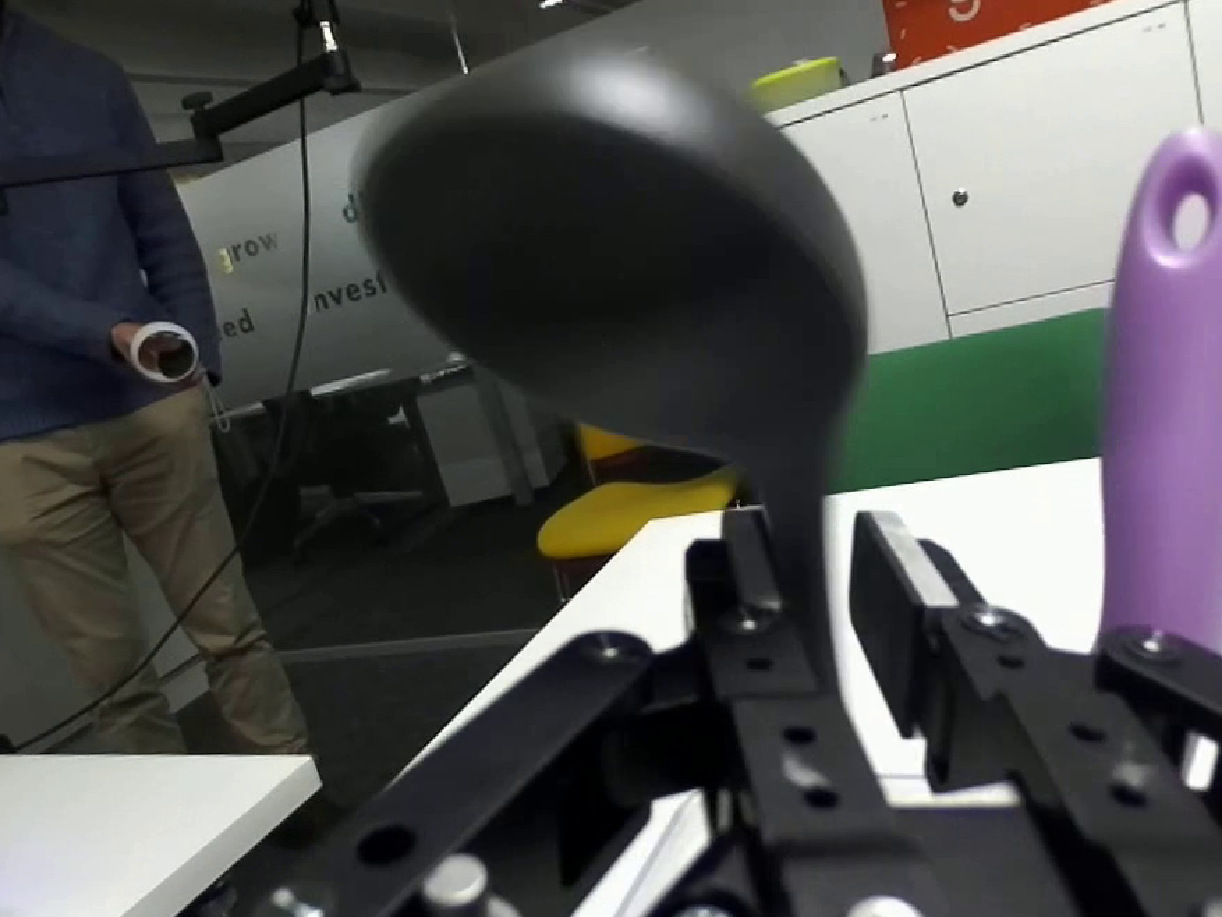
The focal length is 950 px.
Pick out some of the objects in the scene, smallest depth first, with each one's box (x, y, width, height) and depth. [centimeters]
- white cabinet: [904, 6, 294, 309]; 147.5 cm
- white cabinet: [784, 95, 165, 258]; 155.6 cm
- yellow chair: [750, 57, 93, 56]; 177.1 cm
- yellow chair: [538, 425, 202, 174]; 200.2 cm

